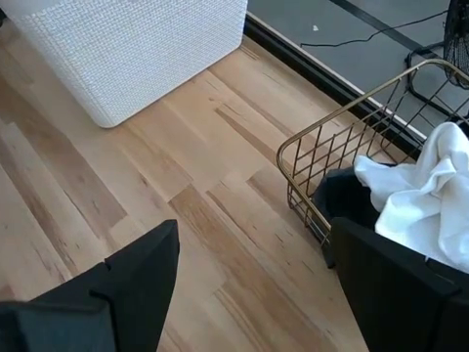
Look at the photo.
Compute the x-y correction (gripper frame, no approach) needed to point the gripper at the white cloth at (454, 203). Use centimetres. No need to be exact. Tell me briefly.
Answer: You'd move 18 cm right and 6 cm down.
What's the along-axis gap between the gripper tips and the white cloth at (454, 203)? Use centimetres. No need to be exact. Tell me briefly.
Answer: About 14 cm.
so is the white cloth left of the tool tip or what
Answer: nope
